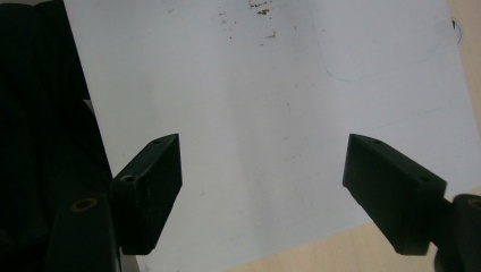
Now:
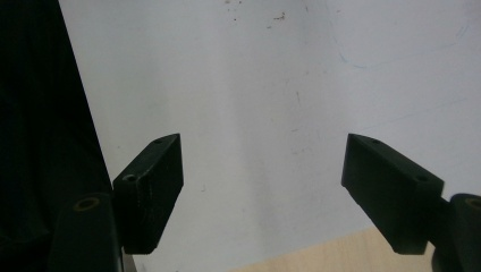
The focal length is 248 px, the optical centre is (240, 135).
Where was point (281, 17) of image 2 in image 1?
[273, 36]
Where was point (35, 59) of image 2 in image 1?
[42, 72]
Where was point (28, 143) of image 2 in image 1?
[34, 151]
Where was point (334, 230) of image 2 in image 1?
[323, 230]
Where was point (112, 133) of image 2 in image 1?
[117, 141]
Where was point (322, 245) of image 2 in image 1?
[313, 244]
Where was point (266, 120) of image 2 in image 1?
[259, 129]
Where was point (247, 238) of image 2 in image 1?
[243, 239]
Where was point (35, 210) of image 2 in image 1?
[40, 216]
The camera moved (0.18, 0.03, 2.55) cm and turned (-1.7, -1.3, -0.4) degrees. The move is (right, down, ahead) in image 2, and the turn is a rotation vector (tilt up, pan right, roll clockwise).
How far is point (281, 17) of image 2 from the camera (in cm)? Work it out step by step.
Same point in image 1: (273, 36)
Lens distortion: small
Corrected for the turn = (273, 36) rotated by (1.7, 1.3, 0.4) degrees = (280, 27)
Parallax in y = 27 - 17 = 10 px
Pixels from centre = 27 - 135 = -108 px
Depth = (focal length × move down - pixels from centre × move ahead) / parallax = (248 × 0.03 - (-108) × 2.55) / 10 = (7.44 - (-275.4)) / 10 = 282.84 / 10 = 28.3 cm
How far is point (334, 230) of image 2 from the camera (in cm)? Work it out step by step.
Same point in image 1: (323, 230)
Lens distortion: small
Corrected for the turn = (323, 230) rotated by (1.7, 1.3, 0.4) degrees = (328, 223)
Parallax in y = 223 - 230 = -7 px, too small to triangulate
Depth ≈ 30.4 cm
